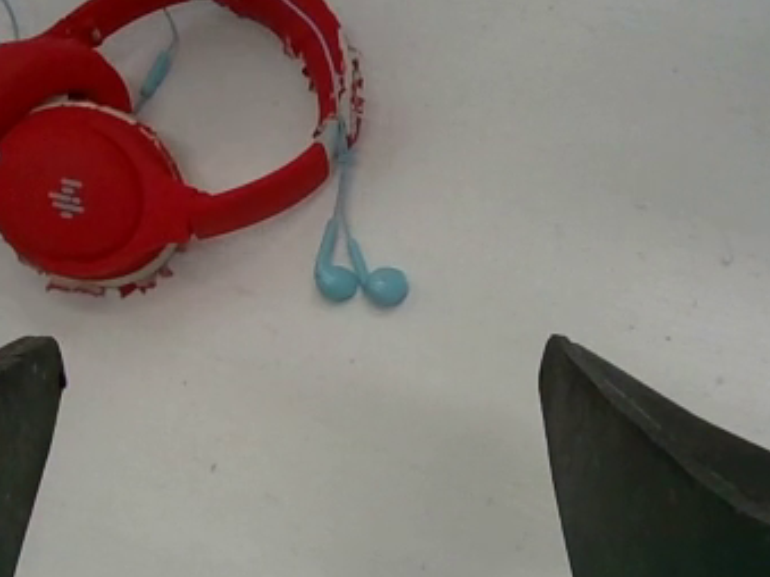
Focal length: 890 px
Question: For a two-finger grasp, how wide is the earcup located at [89, 196], in cm? Round it. Spell it out.
Answer: nine centimetres

Question: distance from camera to the earcup located at [89, 196], in cm? Round it. Spell it out.
Answer: thirty-eight centimetres

Question: Estimate the camera's range to the headphones located at [44, 148]. Measure in cm. Round it. Spell it out.
Answer: thirty-eight centimetres

